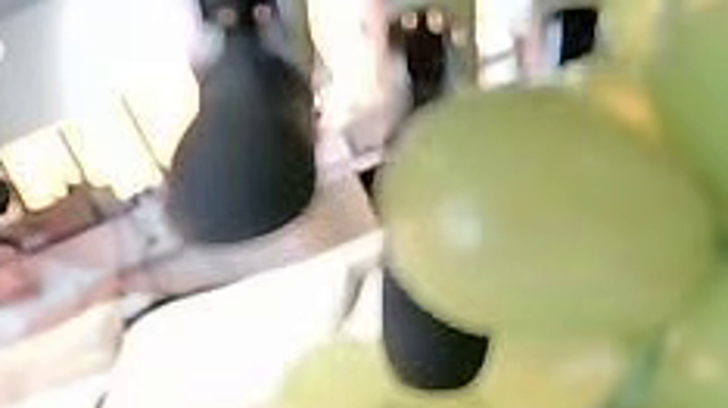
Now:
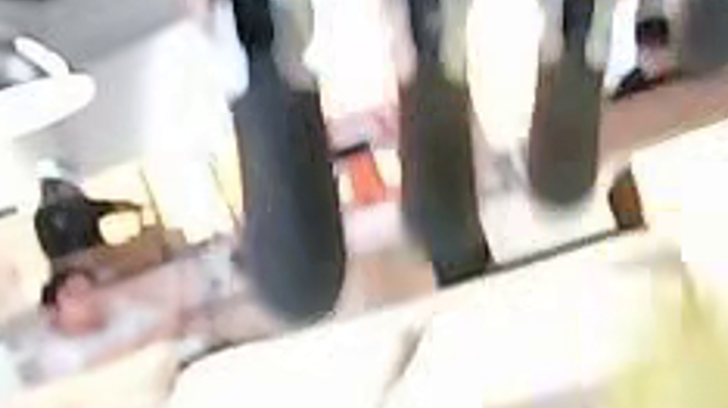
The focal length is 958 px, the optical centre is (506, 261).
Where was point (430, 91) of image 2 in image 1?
moved
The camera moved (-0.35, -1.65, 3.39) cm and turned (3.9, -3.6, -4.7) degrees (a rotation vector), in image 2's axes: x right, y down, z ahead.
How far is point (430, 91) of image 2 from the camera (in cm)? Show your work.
In image 1: it moved, so can't triangulate
Depth by eye ≈ 12.9 cm
